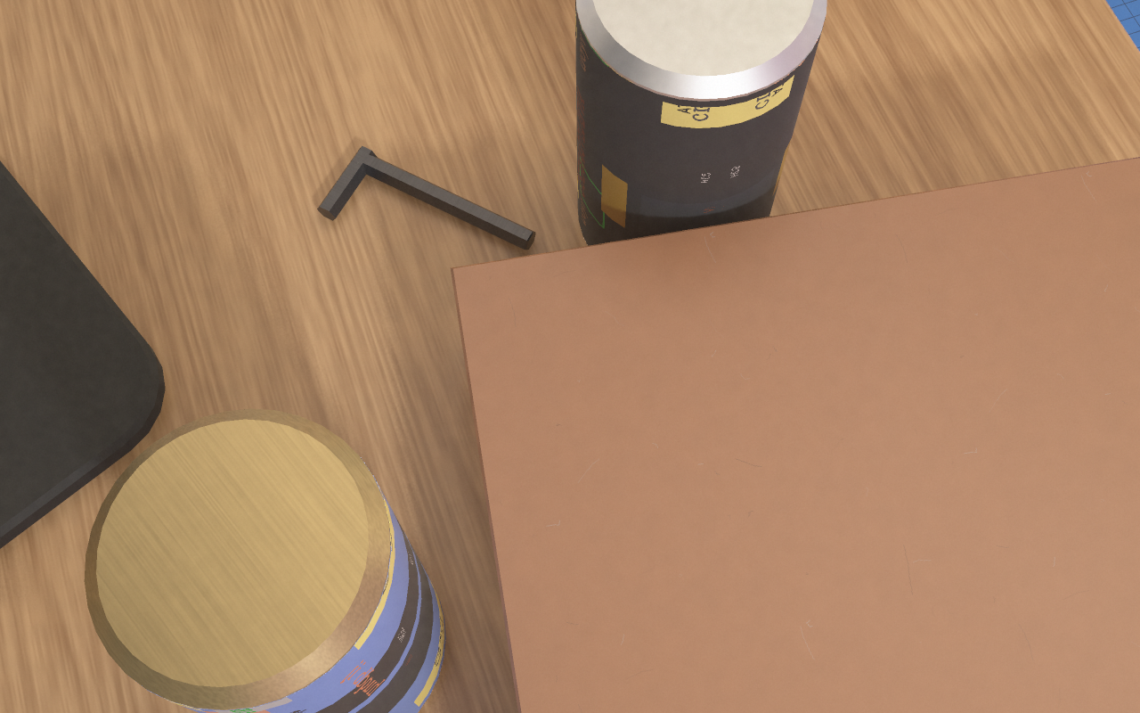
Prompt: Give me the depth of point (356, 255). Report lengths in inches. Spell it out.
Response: seventeen inches

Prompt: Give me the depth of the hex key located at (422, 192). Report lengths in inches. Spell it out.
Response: seventeen inches

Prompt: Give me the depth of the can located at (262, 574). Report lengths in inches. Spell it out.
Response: ten inches

